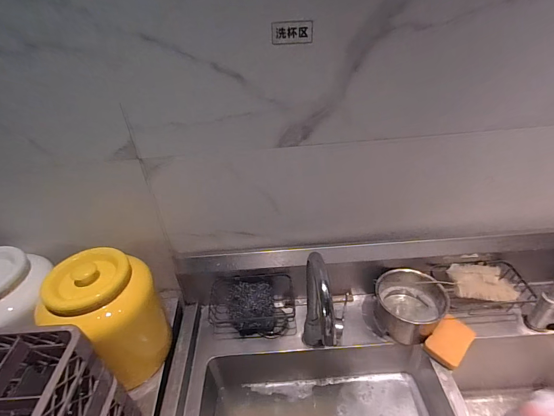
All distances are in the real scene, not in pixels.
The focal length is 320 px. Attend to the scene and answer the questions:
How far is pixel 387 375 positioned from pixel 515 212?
0.526 m

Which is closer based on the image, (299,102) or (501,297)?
(299,102)

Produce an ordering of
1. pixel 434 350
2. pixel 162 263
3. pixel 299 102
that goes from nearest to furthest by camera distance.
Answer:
pixel 299 102 < pixel 434 350 < pixel 162 263

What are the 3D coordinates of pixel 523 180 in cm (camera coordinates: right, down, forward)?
(59.2, -6.5, 75.9)

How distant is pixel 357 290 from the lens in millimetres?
865

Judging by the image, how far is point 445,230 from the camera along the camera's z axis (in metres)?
0.813

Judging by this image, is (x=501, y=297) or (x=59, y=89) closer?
(x=59, y=89)

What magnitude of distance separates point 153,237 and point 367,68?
0.600 metres

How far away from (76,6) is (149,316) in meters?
0.602

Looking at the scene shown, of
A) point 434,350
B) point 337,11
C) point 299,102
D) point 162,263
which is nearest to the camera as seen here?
point 337,11

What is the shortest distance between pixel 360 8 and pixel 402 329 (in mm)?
665

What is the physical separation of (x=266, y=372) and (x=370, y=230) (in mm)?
459

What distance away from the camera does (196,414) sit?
648mm

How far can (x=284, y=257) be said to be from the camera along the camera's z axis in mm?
792

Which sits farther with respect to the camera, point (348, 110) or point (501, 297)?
point (501, 297)

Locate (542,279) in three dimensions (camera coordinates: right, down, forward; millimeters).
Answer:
(689, 185, 822)

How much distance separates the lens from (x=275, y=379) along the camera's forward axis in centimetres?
82.6

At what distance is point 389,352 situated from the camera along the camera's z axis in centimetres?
83.7

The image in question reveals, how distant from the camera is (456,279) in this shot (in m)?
0.773

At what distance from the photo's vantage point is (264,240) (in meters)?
0.776

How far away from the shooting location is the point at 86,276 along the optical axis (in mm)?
620

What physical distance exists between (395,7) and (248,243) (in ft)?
1.845

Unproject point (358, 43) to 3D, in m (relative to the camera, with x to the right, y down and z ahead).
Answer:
(0.146, -0.295, 0.568)
